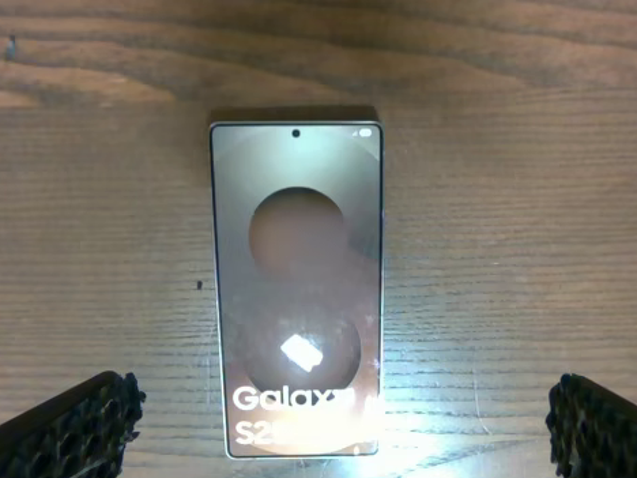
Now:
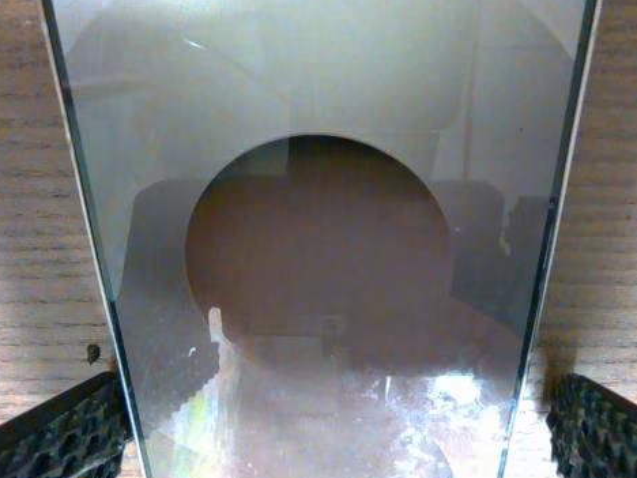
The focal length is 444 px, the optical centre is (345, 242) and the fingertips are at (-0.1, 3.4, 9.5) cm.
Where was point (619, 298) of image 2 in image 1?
[409, 250]
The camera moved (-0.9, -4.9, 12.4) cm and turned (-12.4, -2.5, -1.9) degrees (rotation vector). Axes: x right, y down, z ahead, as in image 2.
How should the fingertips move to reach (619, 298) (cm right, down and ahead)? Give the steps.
Same point in image 1: (409, 250)
Lens distortion: small
Without the rotation = (409, 250) rotated by (12.4, 2.5, 1.9) degrees = (432, 155)
Disparity in x = 432 − 619 = -187 px
Pixels from centre = 432 − 345 = 87 px
Depth = (focal length × move right − pixels from centre × move ahead) / disparity = (444 × (-0.9) − 87 × 12.4) / (-187) = (-399.6 − 1078.8) / (-187) = -1478.4 / (-187) = 7.9 cm
Right of the camera = (x − centre x) × depth / focal length = (619 − 345) × 7.9 / 444 = 4.9 cm
Down from the camera = (y − centre y) × depth / focal length = (298 − 242) × 7.9 / 444 = 1.0 cm
From the fingertips = (right, down, depth) − fingertips = (4.9, 1.0, 7.9) − (-0.1, 3.4, 9.5) = (5.0, -2.4, -1.6) cm
Is that point where the fingertips would close? no
